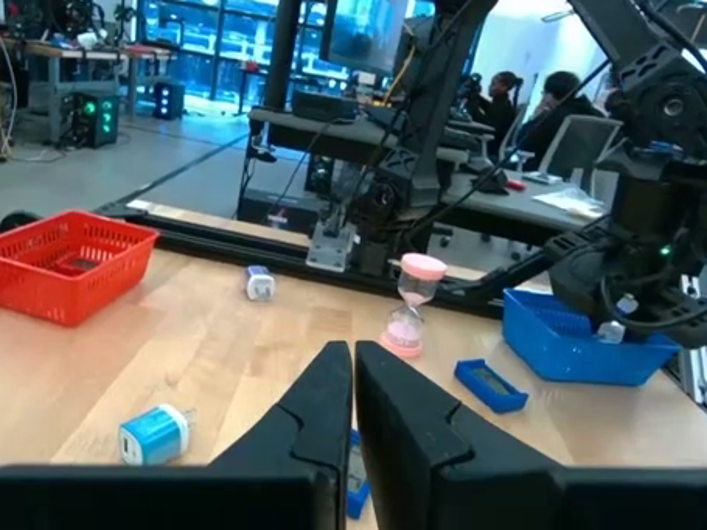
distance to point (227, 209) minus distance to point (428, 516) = 3.38 m
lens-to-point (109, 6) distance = 4.33 m
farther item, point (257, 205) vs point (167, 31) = point (167, 31)
